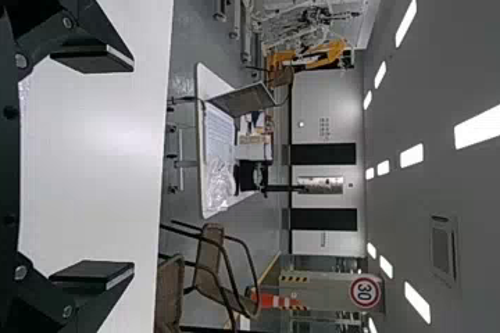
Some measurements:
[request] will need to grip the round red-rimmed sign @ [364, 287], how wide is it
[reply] I'd estimate 44.3 centimeters.
